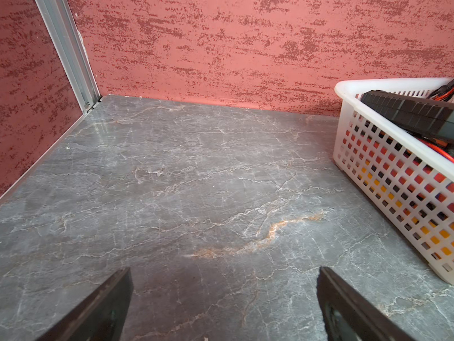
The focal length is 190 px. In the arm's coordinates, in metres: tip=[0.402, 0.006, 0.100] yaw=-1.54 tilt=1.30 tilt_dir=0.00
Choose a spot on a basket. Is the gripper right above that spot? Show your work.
Basket: pixel (437, 204)
Where the gripper would land: (213, 322)
Offset right in the picture ≈ 0.199 m
Offset up in the picture ≈ 0.072 m
Picture right, in the arm's axes = (cos(yaw), sin(yaw)) = (cos(-1.54), sin(-1.54)) = (0.031, -1.000)
Picture up, in the arm's axes = (-sin(yaw), cos(yaw)) = (1.000, 0.031)
Move = offset right × picture right + offset up × picture up = 0.199 × (0.031, -1.000) + 0.072 × (1.000, 0.031) = (0.078, -0.197) m
New position = tip + move = (0.402, 0.006) + (0.078, -0.197) = (0.480, -0.191) m
Length of the move = √(0.078² + (-0.197)²) = 0.212 m
Lined up (within 0.02 m)? 0.212 ≥ 0.02, so no
